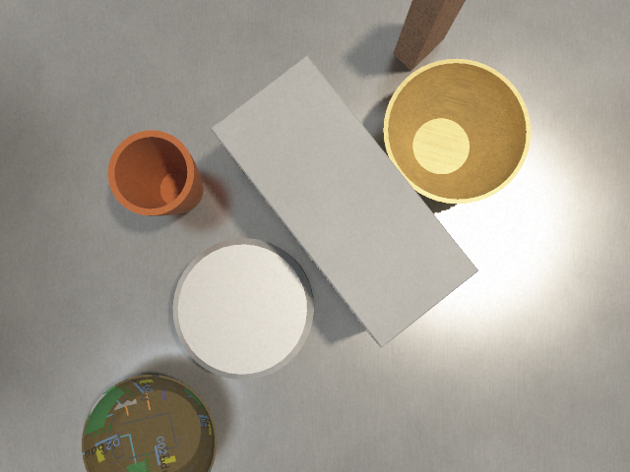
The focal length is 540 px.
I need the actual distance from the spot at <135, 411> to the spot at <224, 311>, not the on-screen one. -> 94 mm
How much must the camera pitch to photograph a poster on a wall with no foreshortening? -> 86 degrees
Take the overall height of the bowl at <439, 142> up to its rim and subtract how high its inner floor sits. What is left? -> 40 mm
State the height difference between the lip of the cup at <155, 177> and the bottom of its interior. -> 60 mm
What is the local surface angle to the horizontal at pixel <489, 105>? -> 60 degrees
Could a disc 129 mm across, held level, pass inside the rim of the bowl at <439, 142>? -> no
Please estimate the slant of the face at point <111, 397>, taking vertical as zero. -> 28 degrees
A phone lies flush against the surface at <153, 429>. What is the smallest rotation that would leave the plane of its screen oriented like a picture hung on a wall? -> 90 degrees
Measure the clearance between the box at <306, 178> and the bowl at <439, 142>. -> 7 mm
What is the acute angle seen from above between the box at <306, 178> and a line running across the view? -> 52 degrees
